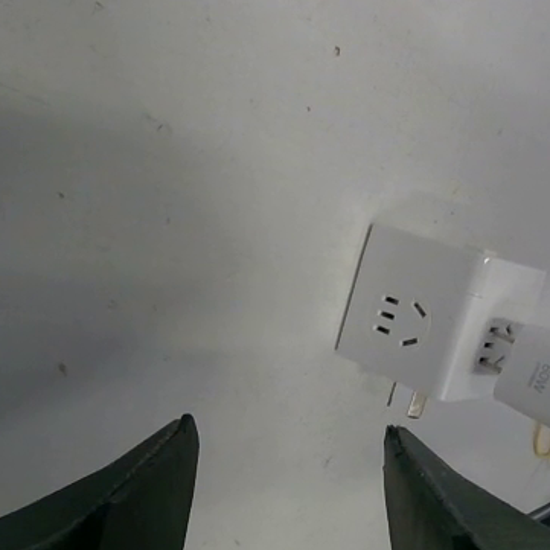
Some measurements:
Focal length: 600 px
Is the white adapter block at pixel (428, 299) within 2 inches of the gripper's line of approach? No
